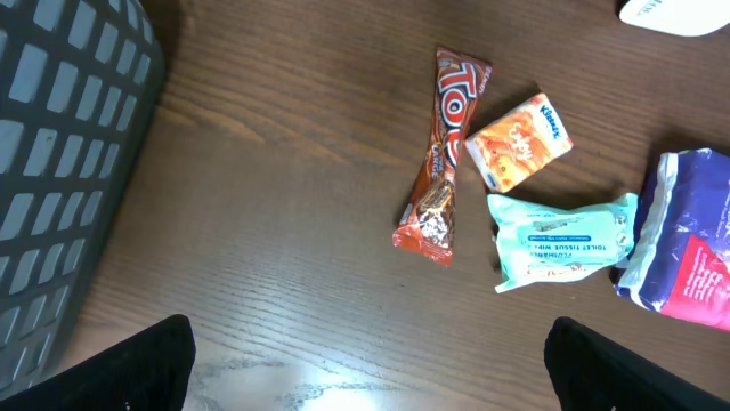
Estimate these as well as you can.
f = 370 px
Query: If a tracker's offset is estimated x minus true x (rightward positive), and it put the estimate on the green packet at x=559, y=243 when the truth was the red snack bar at x=424, y=232, is the offset negative or positive?
Result: positive
Query: Splitting the picture with one vertical line so the green packet at x=559, y=243 and the red snack bar at x=424, y=232 land on different sides, which side gets the red snack bar at x=424, y=232: right or left?
Result: left
Query: Pushing it toward the image centre, which direction does the orange packet at x=513, y=147 go: left or right?
Result: left
Query: Would the orange packet at x=513, y=147 have a smaller row number than the red snack bar at x=424, y=232 in an image array where row 0 is the top?
Result: yes
Query: Reading the picture as a north-up map, is the orange packet at x=513, y=147 further south than the green packet at x=559, y=243?
Result: no
